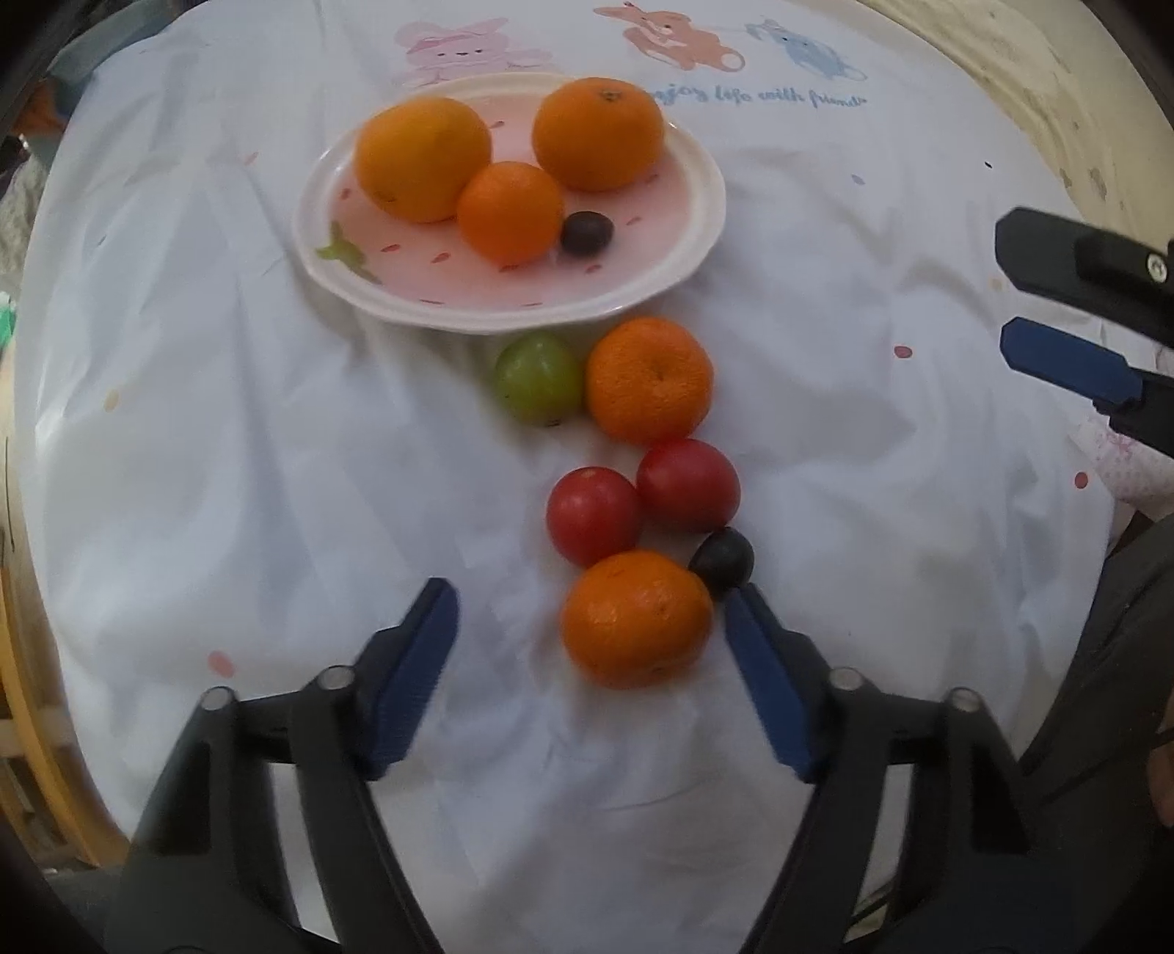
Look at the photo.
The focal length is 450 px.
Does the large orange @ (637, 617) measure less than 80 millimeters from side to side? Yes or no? yes
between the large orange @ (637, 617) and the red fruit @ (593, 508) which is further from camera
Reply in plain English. Measured from the camera, the farther of the large orange @ (637, 617) and the red fruit @ (593, 508) is the red fruit.
